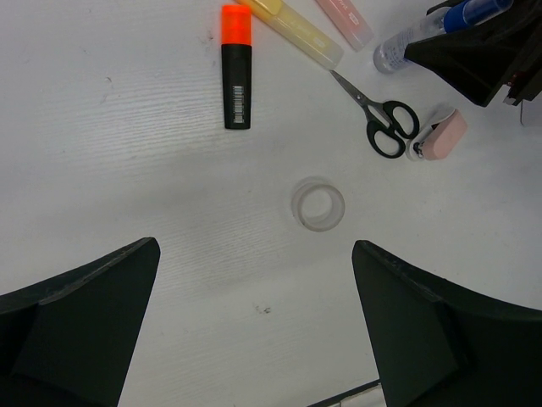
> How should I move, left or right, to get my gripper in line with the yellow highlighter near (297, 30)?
Right.
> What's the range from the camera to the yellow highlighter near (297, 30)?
~302 mm.
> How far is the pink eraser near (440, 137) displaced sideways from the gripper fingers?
177 mm to the right.
